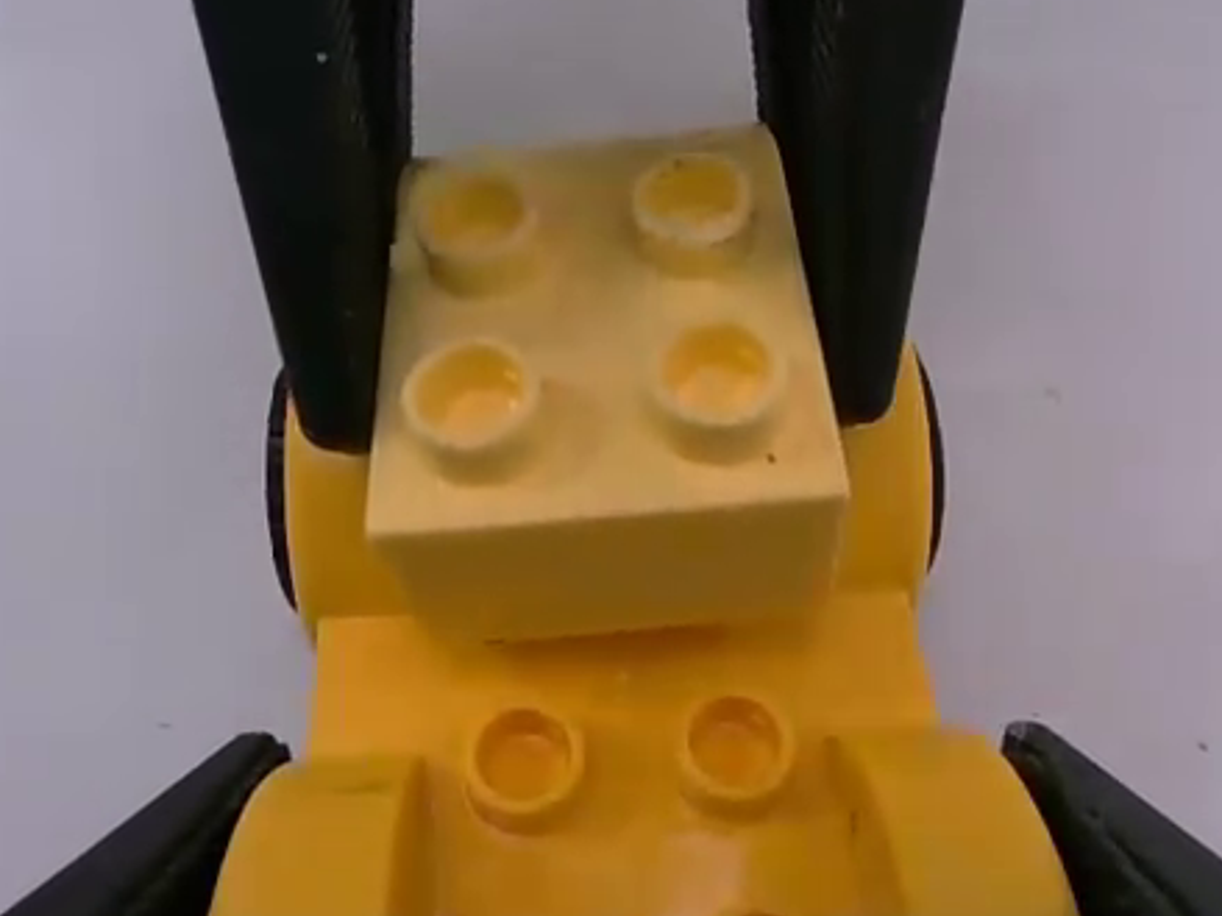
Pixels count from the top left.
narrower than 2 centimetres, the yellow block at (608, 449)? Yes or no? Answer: no
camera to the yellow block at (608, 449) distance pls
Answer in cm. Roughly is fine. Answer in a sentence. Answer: The depth of the yellow block at (608, 449) is 8 centimetres.
